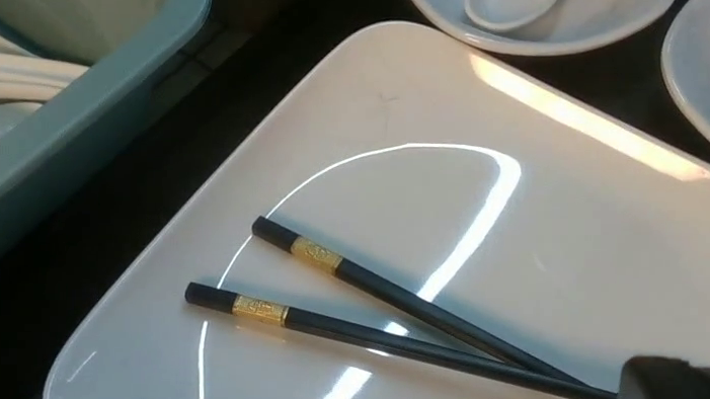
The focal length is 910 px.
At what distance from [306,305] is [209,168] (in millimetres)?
73

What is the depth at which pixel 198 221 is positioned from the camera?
0.348 m

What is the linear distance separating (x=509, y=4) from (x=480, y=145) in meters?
0.088

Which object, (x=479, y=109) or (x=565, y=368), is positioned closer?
(x=565, y=368)

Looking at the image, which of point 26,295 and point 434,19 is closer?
point 26,295

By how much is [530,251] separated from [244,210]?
4.40 inches

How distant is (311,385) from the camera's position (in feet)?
1.055

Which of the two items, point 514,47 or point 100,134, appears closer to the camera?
point 100,134

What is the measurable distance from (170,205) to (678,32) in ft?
0.736

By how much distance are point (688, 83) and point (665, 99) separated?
0.063 feet

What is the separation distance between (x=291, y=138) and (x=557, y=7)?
0.151m

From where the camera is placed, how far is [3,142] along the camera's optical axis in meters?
0.281

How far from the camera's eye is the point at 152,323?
32.7cm

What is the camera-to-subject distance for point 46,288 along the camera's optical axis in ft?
1.100

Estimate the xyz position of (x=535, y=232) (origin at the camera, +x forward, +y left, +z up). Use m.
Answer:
(0.359, -0.071, -0.013)

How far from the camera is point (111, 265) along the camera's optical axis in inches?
13.50

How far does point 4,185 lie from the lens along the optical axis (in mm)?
272

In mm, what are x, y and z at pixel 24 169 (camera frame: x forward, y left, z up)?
(276, 100, 9)

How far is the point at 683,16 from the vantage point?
1.301 ft

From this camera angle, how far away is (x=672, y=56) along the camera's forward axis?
38.3 cm

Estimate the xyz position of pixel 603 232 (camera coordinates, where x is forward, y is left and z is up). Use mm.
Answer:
(360, -97, -13)
